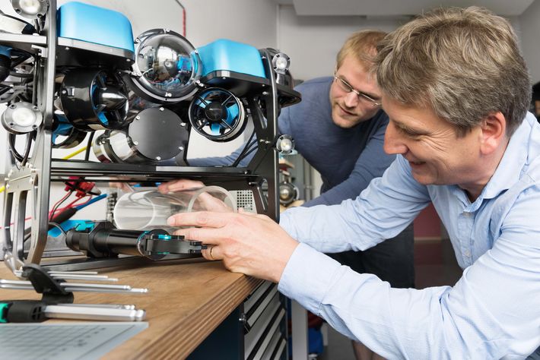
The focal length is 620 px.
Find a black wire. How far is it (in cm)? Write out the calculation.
Location: (244, 150)
Edge pixels: (234, 165), (254, 129)
Span in the image = sqrt((254 - 234)**2 + (165 - 129)**2) = 41 px
Physical span ~ 7.5 cm
Depth = focal length * physical span / span in the image = 620 * 7.5 / 41 = 113.4 cm
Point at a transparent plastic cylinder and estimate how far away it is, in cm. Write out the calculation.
Location: (168, 206)
Edge pixels: (113, 213), (233, 197)
Span in the image = sqrt((233 - 113)**2 + (213 - 197)**2) = 121 px
Physical span ~ 21.1 cm
Depth = focal length * physical span / span in the image = 620 * 21.1 / 121 = 108.1 cm
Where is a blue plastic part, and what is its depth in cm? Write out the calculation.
Location: (230, 58)
Edge pixels: (198, 53), (262, 63)
Span in the image = sqrt((262 - 198)**2 + (63 - 53)**2) = 65 px
Physical span ~ 10.6 cm
Depth = focal length * physical span / span in the image = 620 * 10.6 / 65 = 101.1 cm
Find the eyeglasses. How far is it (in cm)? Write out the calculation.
Location: (357, 93)
Edge pixels: (334, 78), (379, 105)
Span in the image = sqrt((379 - 334)**2 + (105 - 78)**2) = 52 px
Physical span ~ 13.1 cm
Depth = focal length * physical span / span in the image = 620 * 13.1 / 52 = 156.2 cm
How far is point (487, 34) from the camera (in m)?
0.974
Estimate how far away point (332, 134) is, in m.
1.676
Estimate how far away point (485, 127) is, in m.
0.991
